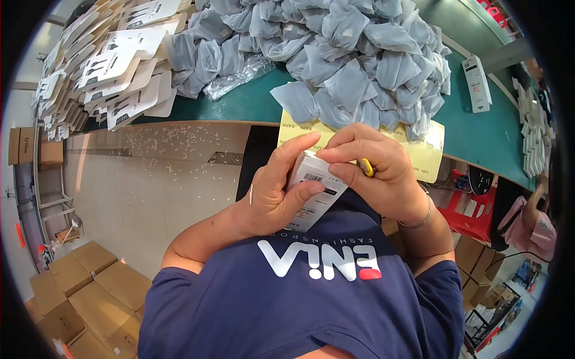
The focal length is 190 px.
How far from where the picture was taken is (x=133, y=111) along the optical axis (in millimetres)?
219

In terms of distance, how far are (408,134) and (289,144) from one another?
22.3 centimetres

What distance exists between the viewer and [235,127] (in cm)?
102.1

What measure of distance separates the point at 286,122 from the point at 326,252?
198 mm

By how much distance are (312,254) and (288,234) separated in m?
0.043

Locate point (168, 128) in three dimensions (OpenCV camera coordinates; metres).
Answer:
(-0.779, -0.364, 1.086)

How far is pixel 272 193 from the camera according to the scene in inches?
7.40

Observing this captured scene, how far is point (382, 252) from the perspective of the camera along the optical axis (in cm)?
19.5

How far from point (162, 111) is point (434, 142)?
0.514 m

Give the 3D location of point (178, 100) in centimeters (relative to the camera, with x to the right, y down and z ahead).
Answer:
(-19.6, -15.5, 29.2)

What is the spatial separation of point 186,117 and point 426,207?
0.405 m

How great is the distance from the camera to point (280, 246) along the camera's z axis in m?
0.206

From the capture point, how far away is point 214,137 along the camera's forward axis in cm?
104.9

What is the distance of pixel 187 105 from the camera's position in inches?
11.60

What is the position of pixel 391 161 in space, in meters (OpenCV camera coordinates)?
(0.097, -0.017, 0.141)

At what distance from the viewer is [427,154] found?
26.4 centimetres

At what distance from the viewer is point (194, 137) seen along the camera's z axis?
1060 millimetres

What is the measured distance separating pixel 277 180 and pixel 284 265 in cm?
9.2
